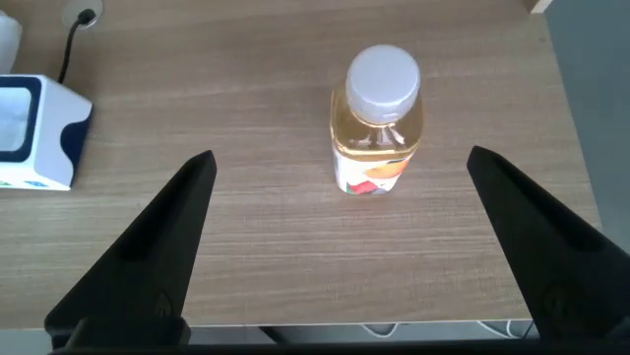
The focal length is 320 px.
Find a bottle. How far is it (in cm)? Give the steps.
Pixel: (379, 128)
Opposite edges: (330, 119), (422, 119)
Span in pixels = 422 - 330 = 92 px
True span ≈ 6.2 cm
Depth = focal length × true span / span in pixels = 320 × 6.2 / 92 = 21.6 cm
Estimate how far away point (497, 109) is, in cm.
36.1
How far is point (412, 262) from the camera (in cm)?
32.2
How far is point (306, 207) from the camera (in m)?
0.342
